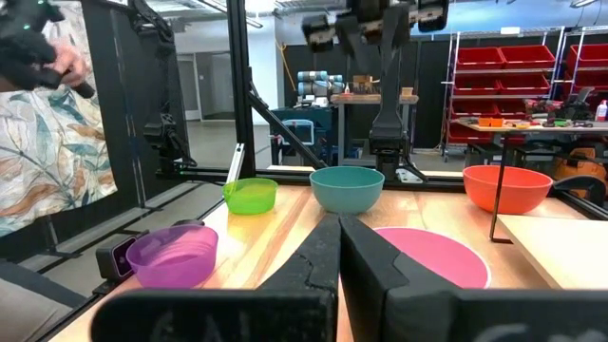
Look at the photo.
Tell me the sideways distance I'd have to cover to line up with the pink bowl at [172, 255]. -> left 0.209 metres
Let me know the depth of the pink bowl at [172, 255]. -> 0.453 metres
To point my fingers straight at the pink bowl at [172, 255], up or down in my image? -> down
